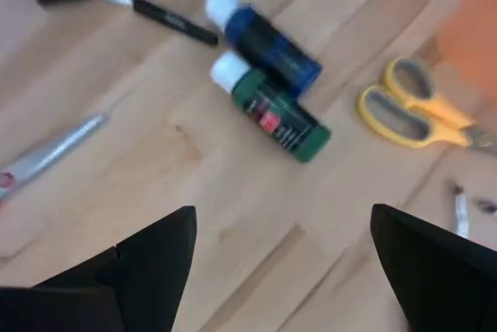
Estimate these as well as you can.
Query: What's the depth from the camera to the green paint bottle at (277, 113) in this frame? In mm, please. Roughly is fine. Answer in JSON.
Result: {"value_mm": 221}
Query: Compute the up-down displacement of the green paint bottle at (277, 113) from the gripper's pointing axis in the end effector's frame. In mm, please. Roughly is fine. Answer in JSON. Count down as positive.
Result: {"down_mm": -14}
